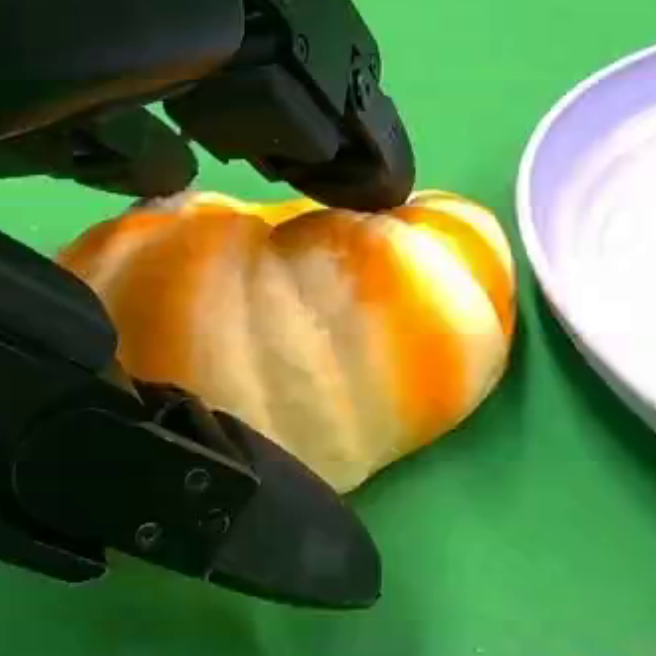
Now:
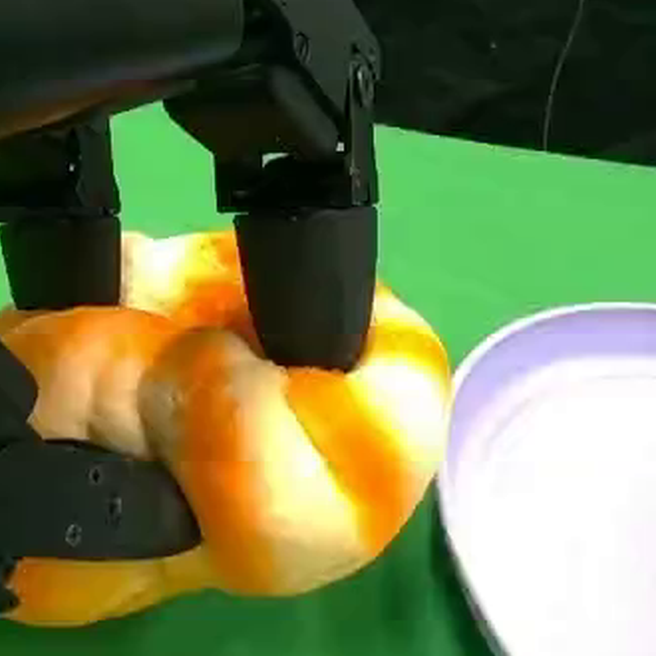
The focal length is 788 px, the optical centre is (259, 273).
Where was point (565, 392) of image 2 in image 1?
[653, 147]
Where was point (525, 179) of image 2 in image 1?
out of view
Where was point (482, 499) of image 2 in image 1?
[581, 273]
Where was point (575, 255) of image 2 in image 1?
[638, 13]
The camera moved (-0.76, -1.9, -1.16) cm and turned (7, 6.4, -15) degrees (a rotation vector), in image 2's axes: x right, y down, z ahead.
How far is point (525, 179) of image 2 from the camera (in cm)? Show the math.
Same point in image 1: out of view, so can't triangulate
Depth: about 42.0 cm
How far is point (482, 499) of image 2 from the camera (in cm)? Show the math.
Same point in image 1: (581, 273)
Lens distortion: small
With the camera's turn undone = (581, 273) rotated by (-7, -6.4, 15) degrees = (464, 437)
Shift in y = 437 - 499 = -62 px
Pixels from centre = 437 - 273 = 164 px
Depth = (focal length * move down - pixels from centre * move ahead) / shift = (788 * (-1.9) - 164 * (-1.16)) / (-62) = (-1497.2 - (-190.24)) / (-62) = -1306.96 / (-62) = 21.1 cm
